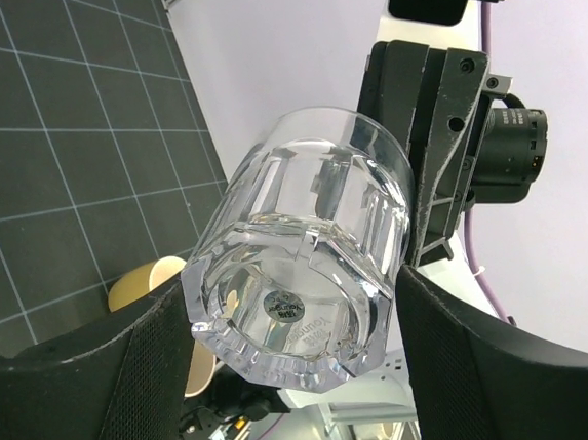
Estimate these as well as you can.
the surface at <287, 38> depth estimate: 0.795 metres
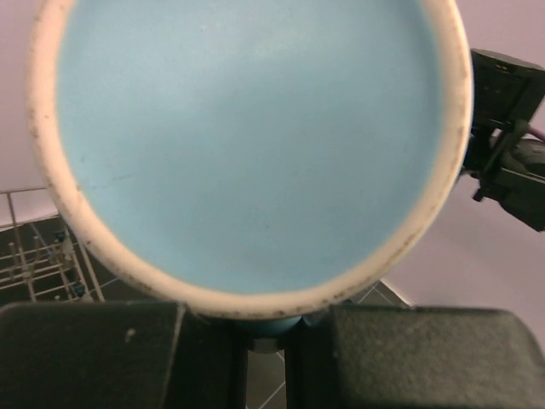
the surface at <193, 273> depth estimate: 0.065 metres
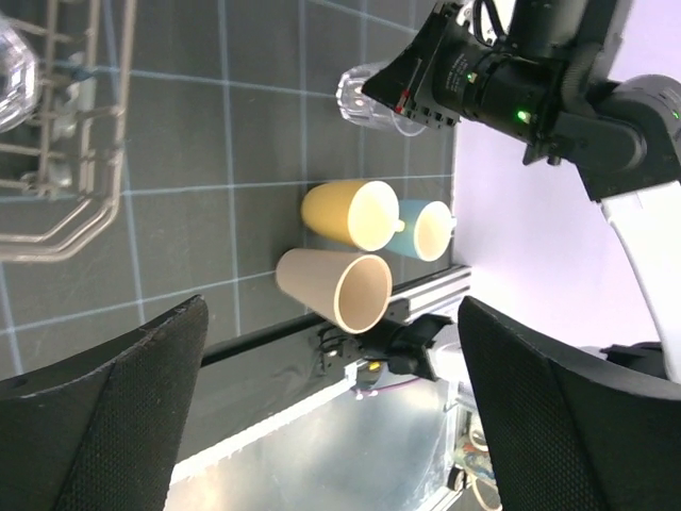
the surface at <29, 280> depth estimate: 0.351 metres
